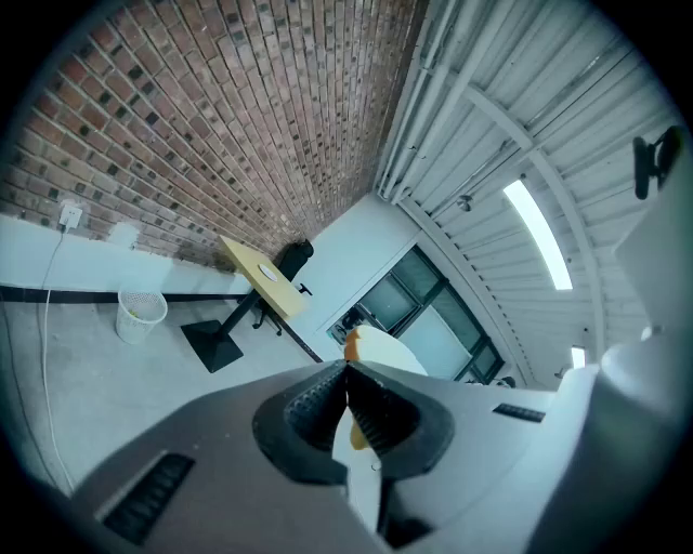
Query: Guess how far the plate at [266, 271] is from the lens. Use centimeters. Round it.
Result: Approximately 99cm
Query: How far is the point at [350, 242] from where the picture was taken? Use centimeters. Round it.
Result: Approximately 246cm
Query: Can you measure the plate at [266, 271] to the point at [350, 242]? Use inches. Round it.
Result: Approximately 65in
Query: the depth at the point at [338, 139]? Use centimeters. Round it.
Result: Approximately 106cm
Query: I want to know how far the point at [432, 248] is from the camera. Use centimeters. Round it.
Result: Approximately 260cm
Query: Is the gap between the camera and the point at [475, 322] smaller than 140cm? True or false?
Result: False
